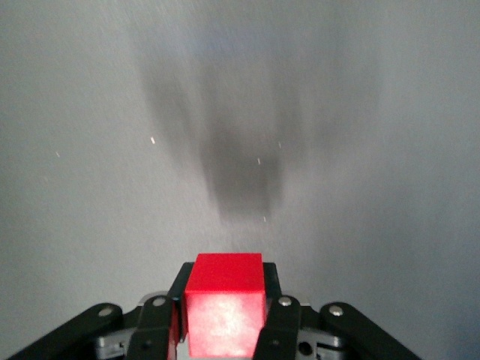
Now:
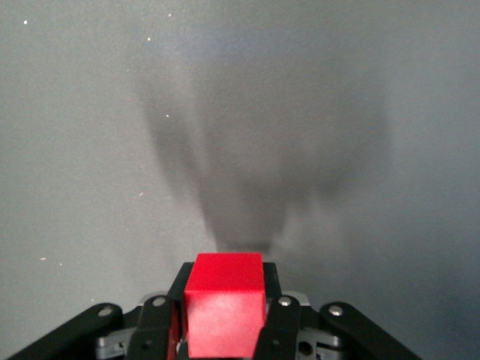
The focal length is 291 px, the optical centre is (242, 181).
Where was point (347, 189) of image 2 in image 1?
[394, 280]
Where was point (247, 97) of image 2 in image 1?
[330, 212]
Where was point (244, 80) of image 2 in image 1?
[329, 200]
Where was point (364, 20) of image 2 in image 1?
[431, 164]
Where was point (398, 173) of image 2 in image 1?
[435, 271]
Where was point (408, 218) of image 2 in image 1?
[436, 301]
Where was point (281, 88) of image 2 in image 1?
[357, 208]
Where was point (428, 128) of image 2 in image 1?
[464, 242]
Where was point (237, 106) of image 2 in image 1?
[320, 218]
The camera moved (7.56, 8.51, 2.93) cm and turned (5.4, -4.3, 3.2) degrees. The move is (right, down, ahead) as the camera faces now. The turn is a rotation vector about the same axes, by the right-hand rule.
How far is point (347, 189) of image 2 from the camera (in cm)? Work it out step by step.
Match in image 1: (394, 280)
Lens distortion: small
Without the rotation = (394, 280) rotated by (-5.4, 4.3, -3.2) degrees = (436, 307)
Parallax in y = 307 - 189 = 118 px
Pixels from centre = 307 - 181 = 126 px
Depth = (focal length * move down - pixels from centre * move ahead) / parallax = (291 * 8.51 - 126 * 2.93) / 118 = (2476.41 - 369.18) / 118 = 2107.23 / 118 = 17.9 cm
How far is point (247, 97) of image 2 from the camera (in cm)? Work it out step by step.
Match in image 1: (330, 212)
Lens distortion: small
Without the rotation = (330, 212) rotated by (-5.4, 4.3, -3.2) degrees = (358, 235)
Parallax in y = 235 - 97 = 138 px
Pixels from centre = 235 - 181 = 54 px
Depth = (focal length * move down - pixels from centre * move ahead) / parallax = (291 * 8.51 - 54 * 2.93) / 138 = (2476.41 - 158.22) / 138 = 2318.19 / 138 = 16.8 cm
